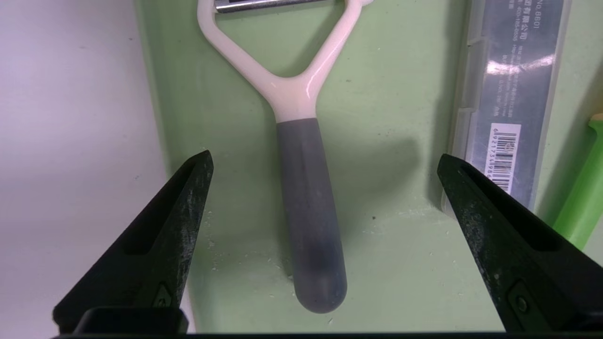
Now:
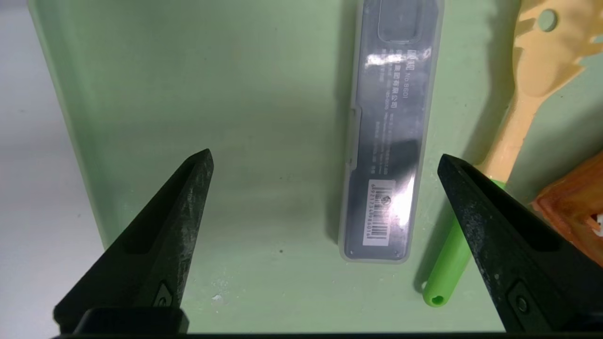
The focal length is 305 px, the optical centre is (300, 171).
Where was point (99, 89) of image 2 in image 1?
[178, 23]
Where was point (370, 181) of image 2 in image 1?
[492, 125]
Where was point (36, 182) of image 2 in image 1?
[92, 134]
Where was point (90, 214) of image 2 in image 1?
[153, 174]
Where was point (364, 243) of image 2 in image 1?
hidden
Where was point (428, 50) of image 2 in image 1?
out of view
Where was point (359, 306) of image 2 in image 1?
[460, 283]
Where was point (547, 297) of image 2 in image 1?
on the gripper
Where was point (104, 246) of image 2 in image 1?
hidden
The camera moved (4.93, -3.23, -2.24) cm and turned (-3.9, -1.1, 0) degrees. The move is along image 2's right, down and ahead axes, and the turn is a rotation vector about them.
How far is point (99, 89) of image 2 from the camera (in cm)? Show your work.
Same point in image 1: (178, 23)
Lens distortion: small
With the camera's turn undone = (178, 23) rotated by (3.9, 1.1, 0) degrees = (180, -2)
Disparity in y = -2 - 89 = -91 px
Pixels from centre = -2 - 171 = -173 px
Depth = (focal length · move down - pixels from centre · move ahead) / disparity = (305 · (-3.23) - (-173) · (-2.24)) / (-91) = (-985.15 - 387.52) / (-91) = -1372.67 / (-91) = 15.1 cm
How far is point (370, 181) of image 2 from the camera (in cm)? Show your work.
Same point in image 1: (492, 125)
Lens distortion: small
With the camera's turn undone = (492, 125) rotated by (3.9, 1.1, 0) degrees = (503, 103)
Disparity in x = 503 - 370 = 133 px
Pixels from centre = 503 - 300 = 203 px
Depth = (focal length · move right - pixels from centre · move ahead) / disparity = (305 · 4.93 - 203 · (-2.24)) / 133 = (1503.65 - (-454.72)) / 133 = 1958.37 / 133 = 14.7 cm
